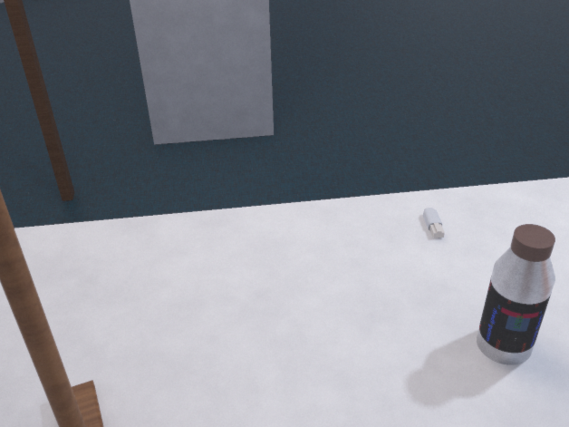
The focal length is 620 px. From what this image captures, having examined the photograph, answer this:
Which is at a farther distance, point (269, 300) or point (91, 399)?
point (269, 300)

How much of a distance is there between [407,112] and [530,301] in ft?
6.283

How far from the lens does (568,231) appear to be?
65.4 centimetres

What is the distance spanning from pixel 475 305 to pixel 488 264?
0.064 meters

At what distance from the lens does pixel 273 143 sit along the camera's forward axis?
2142mm

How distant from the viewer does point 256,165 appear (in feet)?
6.653

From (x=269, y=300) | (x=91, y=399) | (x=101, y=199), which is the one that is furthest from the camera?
(x=101, y=199)

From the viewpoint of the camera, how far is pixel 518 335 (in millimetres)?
490

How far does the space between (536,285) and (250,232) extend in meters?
0.308

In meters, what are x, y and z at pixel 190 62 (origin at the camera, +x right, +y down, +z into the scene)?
(-0.300, -0.484, 1.992)

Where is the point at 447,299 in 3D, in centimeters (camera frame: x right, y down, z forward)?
(15.3, 8.1, 57.5)

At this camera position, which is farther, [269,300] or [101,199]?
[101,199]

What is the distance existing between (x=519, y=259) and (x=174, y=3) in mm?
1648

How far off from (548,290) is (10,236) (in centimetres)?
37.6

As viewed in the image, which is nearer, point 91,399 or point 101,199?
point 91,399

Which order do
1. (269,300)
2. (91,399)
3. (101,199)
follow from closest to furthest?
(91,399), (269,300), (101,199)

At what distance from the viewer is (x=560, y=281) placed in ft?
1.941

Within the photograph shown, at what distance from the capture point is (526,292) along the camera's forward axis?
462mm

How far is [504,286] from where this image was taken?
471 mm

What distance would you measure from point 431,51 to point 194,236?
2390mm

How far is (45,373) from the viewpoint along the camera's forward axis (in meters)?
0.360

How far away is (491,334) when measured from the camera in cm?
50.3

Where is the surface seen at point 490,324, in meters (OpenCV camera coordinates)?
(0.169, 0.091, 0.500)
